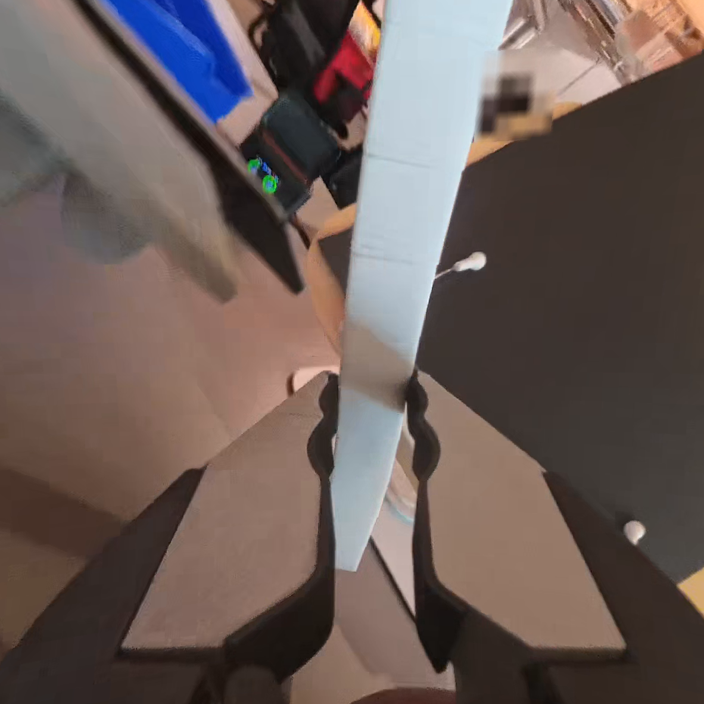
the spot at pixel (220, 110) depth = 33.0 cm
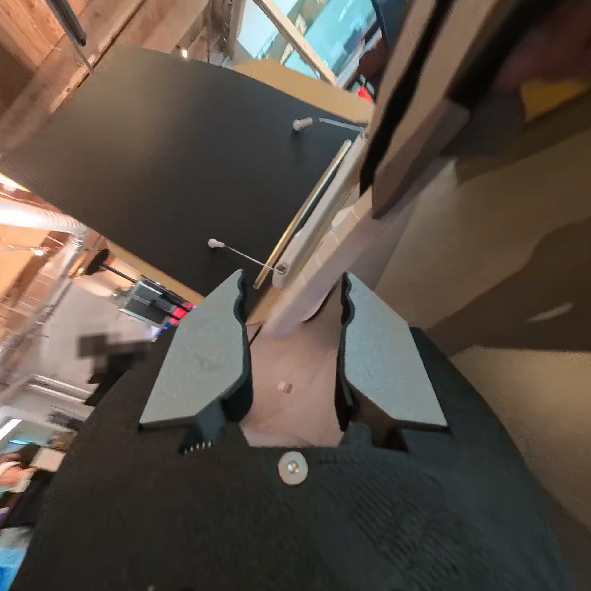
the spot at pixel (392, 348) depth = 8.2 cm
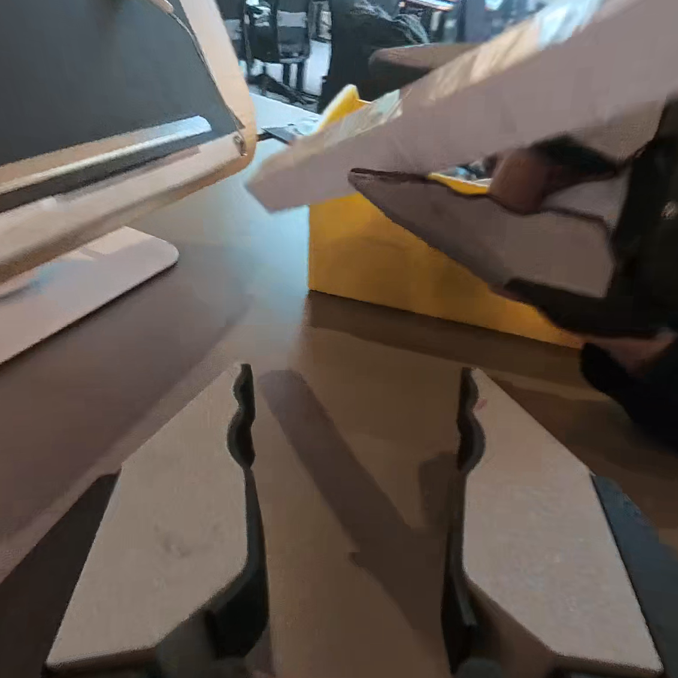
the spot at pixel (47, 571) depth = 7.0 cm
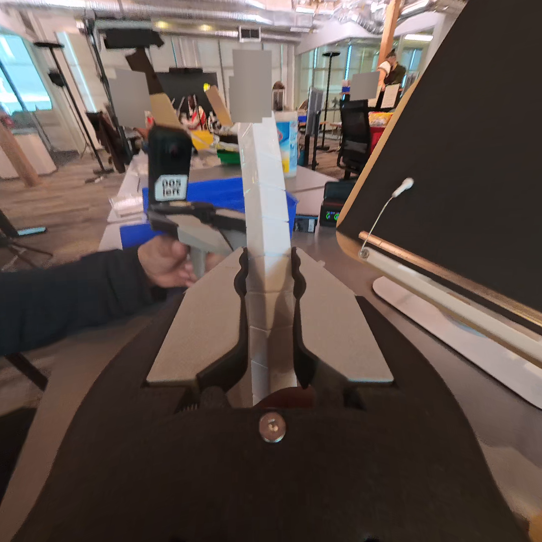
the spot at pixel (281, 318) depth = 12.9 cm
